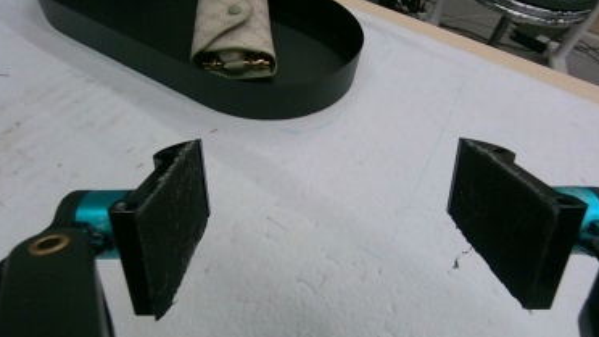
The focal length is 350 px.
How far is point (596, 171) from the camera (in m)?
0.25
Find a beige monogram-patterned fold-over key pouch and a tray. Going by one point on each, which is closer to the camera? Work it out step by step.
Beige monogram-patterned fold-over key pouch: at (234, 52), depth ≈ 25.3 cm
Tray: at (131, 21), depth ≈ 30.3 cm
Depths: 25.3 < 30.3
Answer: beige monogram-patterned fold-over key pouch
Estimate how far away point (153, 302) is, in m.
0.07
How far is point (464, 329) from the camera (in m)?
0.17
